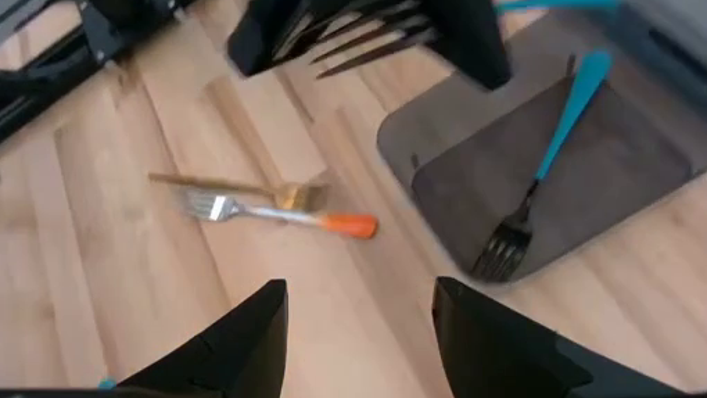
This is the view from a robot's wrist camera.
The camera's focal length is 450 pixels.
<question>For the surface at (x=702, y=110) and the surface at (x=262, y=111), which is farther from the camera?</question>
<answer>Comparing how far the surface at (x=702, y=110) and the surface at (x=262, y=111) are from the camera, the farther is the surface at (x=262, y=111).</answer>
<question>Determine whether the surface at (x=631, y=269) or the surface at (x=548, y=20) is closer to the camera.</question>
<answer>Comparing how far the surface at (x=631, y=269) and the surface at (x=548, y=20) are from the camera, the nearer is the surface at (x=631, y=269).</answer>
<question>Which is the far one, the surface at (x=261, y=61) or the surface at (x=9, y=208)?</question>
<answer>Of the two, the surface at (x=261, y=61) and the surface at (x=9, y=208), the farther is the surface at (x=9, y=208).</answer>
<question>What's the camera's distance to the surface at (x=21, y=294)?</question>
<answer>In this image, the depth of the surface at (x=21, y=294) is roughly 18 in.</answer>
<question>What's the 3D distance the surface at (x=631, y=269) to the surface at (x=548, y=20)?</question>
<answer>The actual distance between the surface at (x=631, y=269) and the surface at (x=548, y=20) is close to 9 in.</answer>
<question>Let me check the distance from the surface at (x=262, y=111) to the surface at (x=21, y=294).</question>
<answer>Measured in 3D, the distance from the surface at (x=262, y=111) to the surface at (x=21, y=294) is 13 in.</answer>
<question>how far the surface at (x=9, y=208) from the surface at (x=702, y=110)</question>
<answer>Measured point to point, the surface at (x=9, y=208) and the surface at (x=702, y=110) are 27 in apart.</answer>
